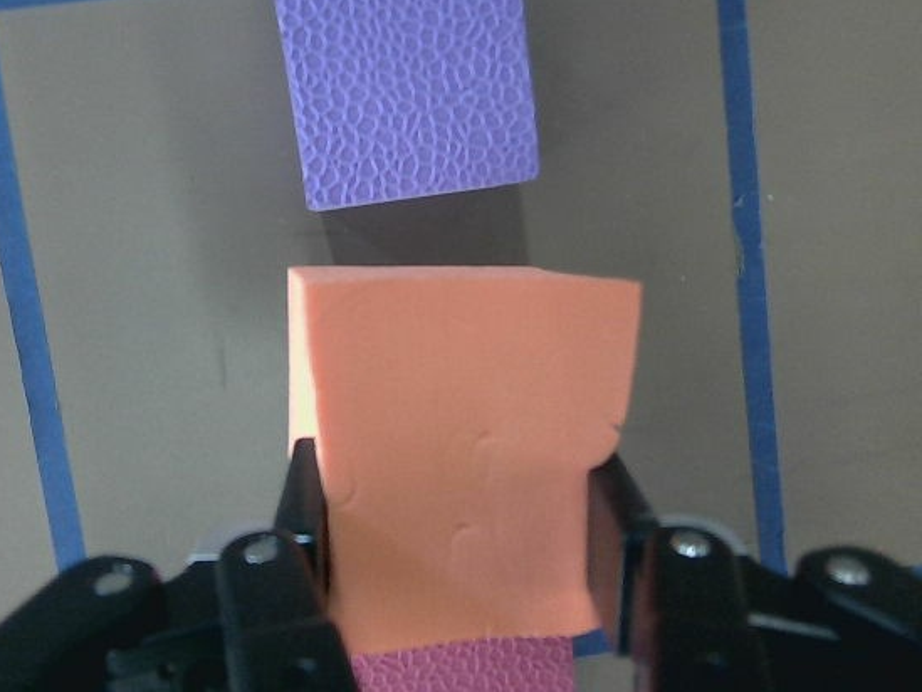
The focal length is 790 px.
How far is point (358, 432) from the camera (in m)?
0.13
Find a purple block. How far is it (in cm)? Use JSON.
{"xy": [405, 41], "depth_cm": 19.0}
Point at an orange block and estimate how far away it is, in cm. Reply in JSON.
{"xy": [461, 393], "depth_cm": 13.4}
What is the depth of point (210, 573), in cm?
10.6
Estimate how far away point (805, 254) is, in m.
0.27
